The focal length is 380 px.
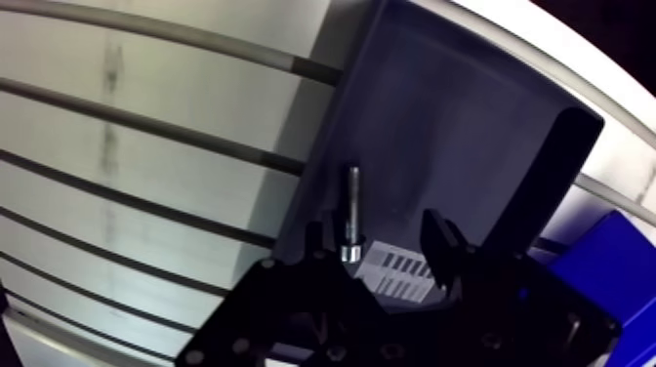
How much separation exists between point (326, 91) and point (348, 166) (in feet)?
0.121

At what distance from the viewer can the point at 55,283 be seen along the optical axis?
9.37 inches

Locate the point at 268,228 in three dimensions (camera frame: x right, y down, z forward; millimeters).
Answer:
(-25, 23, 207)

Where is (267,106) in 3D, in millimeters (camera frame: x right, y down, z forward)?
(-22, -38, 174)

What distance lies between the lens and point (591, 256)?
0.641 ft

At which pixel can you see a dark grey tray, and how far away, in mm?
[439,127], 171 mm

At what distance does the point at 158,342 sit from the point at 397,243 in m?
0.202

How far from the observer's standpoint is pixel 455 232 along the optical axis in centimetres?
15.3

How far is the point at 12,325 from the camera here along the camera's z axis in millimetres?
253

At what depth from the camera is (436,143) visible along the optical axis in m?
0.175

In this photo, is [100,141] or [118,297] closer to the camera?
[100,141]

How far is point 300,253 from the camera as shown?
205mm

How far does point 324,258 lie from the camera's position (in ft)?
0.432

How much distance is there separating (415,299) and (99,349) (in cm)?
27.1

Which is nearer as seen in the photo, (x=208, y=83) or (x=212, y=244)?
(x=208, y=83)

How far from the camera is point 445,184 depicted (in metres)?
0.185

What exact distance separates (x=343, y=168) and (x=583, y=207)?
0.166 meters

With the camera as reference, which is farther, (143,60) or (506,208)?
(506,208)
